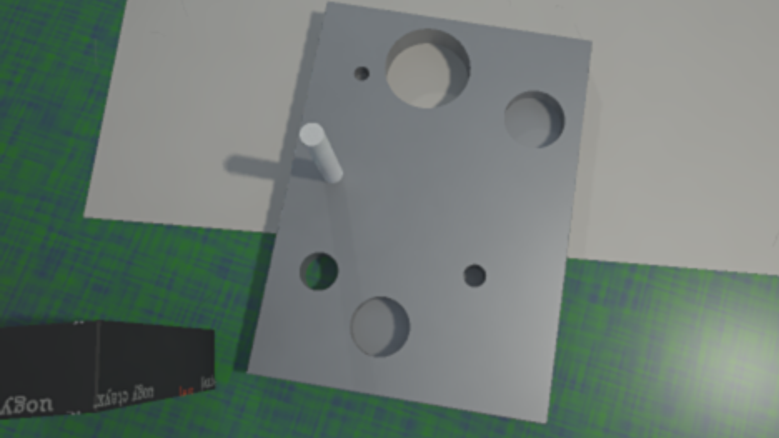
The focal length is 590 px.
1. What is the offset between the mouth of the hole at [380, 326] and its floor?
About 13 mm.
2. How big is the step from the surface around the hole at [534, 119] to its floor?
About 10 mm.
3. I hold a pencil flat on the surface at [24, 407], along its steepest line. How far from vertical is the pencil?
About 88 deg.
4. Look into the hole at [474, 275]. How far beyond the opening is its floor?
About 16 mm.
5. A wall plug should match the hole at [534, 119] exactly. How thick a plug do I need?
About 34 mm.
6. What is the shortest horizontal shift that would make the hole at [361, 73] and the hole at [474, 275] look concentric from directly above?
About 130 mm.
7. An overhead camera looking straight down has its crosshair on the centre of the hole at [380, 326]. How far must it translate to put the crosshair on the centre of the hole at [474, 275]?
About 56 mm.
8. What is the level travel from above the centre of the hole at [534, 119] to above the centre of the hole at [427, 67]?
About 67 mm.
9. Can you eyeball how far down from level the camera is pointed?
About 77 deg.
